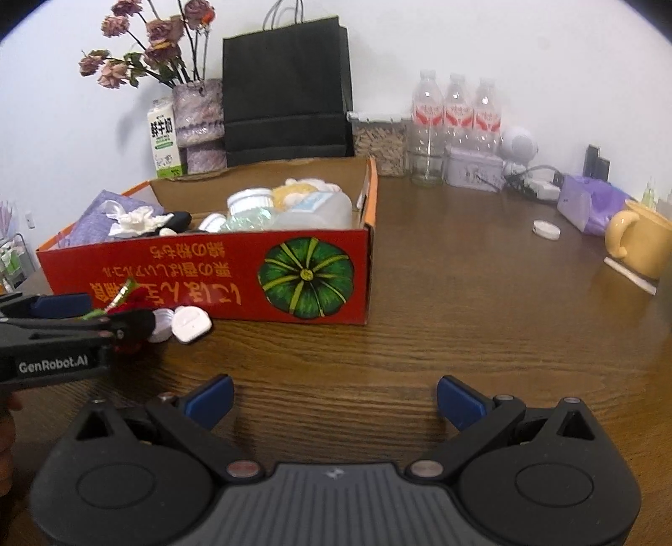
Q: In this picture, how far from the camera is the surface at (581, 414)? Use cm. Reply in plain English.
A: The depth of the surface at (581, 414) is 6.7 cm.
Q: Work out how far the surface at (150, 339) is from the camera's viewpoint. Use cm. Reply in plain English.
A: From where the picture was taken, the surface at (150, 339) is about 19.6 cm away.
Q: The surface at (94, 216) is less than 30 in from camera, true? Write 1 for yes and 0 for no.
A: 1
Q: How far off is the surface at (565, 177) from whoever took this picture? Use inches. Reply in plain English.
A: Looking through the camera, the surface at (565, 177) is about 15.1 in away.
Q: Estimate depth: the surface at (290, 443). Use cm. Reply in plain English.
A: Along the camera's viewing axis, the surface at (290, 443) is 14.3 cm out.
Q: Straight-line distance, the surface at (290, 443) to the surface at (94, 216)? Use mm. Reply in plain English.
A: Measured in 3D, the distance from the surface at (290, 443) to the surface at (94, 216) is 339 mm.
